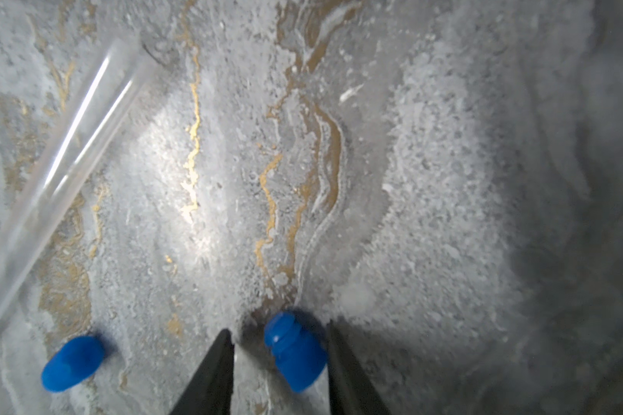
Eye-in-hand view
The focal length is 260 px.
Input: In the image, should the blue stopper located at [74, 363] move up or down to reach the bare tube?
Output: up
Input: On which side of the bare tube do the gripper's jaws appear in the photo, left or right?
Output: right
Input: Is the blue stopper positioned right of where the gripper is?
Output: no
